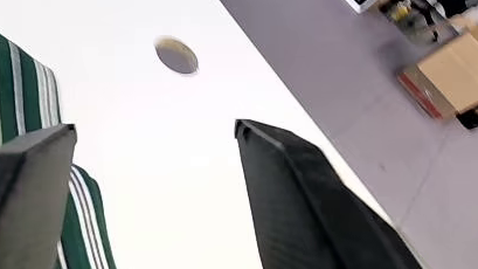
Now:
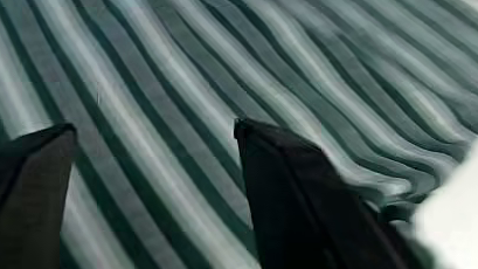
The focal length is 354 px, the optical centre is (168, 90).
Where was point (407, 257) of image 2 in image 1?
on the gripper
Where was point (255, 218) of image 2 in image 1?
on the gripper
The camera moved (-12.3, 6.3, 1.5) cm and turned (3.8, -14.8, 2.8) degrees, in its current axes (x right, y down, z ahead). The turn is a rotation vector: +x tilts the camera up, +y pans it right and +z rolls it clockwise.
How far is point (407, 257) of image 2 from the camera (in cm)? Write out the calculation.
Match in image 1: it moves with the camera, so can't triangulate
Depth by eye ≈ 5.6 cm
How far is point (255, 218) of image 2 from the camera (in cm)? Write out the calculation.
Match in image 1: it moves with the camera, so can't triangulate
Depth by eye ≈ 8.9 cm
